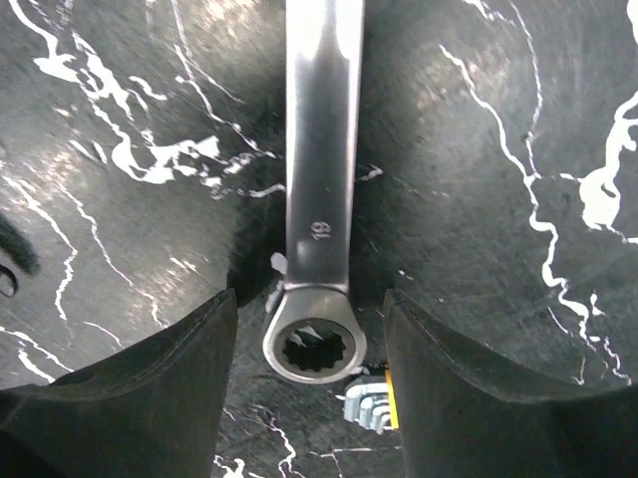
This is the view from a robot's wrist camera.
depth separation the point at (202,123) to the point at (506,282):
29mm
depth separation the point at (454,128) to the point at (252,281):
26mm
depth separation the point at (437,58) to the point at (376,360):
56mm
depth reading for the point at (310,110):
114mm
